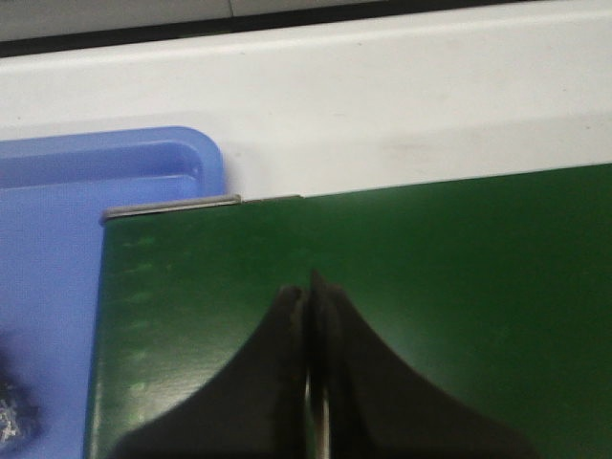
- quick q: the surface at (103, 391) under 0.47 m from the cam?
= Yes.
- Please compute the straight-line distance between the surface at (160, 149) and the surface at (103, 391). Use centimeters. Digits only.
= 16.2
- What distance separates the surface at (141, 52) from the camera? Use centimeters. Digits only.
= 39.5
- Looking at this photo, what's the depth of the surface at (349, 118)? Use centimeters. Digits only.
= 36.1
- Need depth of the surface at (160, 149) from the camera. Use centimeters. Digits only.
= 32.6
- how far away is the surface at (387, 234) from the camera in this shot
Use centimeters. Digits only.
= 25.0
